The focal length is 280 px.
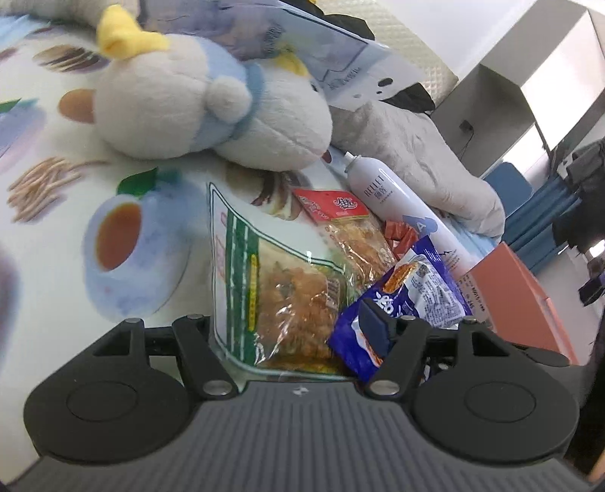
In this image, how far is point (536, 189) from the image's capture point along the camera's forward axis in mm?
1854

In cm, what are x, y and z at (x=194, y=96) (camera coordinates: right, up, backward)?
(-6.4, 8.4, -14.7)

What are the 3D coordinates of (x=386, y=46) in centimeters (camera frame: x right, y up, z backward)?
(8.4, 18.9, -22.7)

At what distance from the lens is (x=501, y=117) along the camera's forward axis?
1625 millimetres

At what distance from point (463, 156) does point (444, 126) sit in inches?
11.02

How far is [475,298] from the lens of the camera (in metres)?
0.29

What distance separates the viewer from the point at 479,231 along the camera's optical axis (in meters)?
0.75

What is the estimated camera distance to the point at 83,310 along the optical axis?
104 millimetres

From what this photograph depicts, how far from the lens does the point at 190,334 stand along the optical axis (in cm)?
8.5

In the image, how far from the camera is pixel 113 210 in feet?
0.49

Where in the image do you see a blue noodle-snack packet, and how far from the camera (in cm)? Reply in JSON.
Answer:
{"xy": [412, 291], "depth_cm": 22.9}

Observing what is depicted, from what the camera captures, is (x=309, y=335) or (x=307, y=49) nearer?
(x=309, y=335)

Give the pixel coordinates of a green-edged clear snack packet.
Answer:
(280, 299)

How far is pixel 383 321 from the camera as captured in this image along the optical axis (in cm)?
11.6

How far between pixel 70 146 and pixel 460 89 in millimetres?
2261

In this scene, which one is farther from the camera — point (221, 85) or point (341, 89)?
point (341, 89)

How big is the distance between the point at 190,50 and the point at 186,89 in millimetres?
35

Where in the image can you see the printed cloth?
[57, 235]

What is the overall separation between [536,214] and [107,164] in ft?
9.21

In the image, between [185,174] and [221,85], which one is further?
[185,174]
